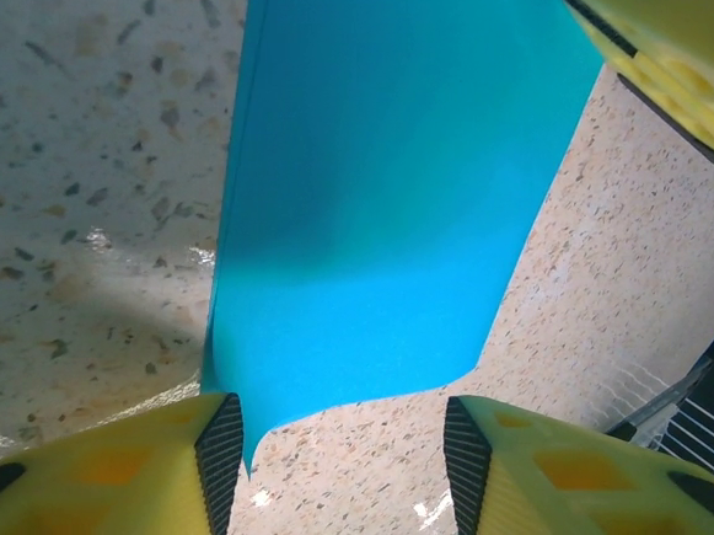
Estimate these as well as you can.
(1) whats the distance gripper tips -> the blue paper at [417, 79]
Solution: 65 millimeters
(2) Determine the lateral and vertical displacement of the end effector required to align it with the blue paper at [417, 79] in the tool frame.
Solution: right by 13 millimeters, up by 59 millimeters
